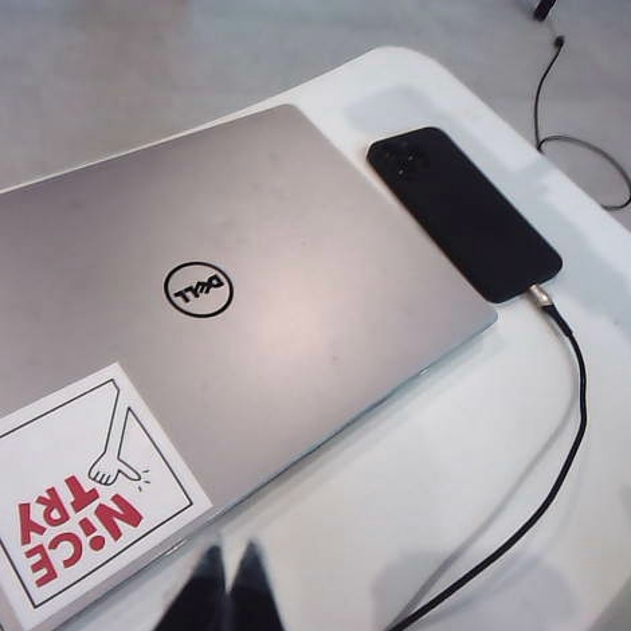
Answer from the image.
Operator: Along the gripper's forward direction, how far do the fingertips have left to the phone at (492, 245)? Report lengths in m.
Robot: 0.358 metres.
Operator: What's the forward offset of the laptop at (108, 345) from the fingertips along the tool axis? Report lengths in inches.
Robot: 8.3 inches.
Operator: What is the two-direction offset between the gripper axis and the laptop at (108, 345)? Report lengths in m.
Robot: Left: 0.089 metres, down: 0.087 metres.
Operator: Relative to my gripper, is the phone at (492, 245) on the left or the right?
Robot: Right.
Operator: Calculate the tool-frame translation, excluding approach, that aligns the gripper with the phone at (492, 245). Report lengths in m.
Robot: Right: 0.154 metres, down: 0.087 metres.
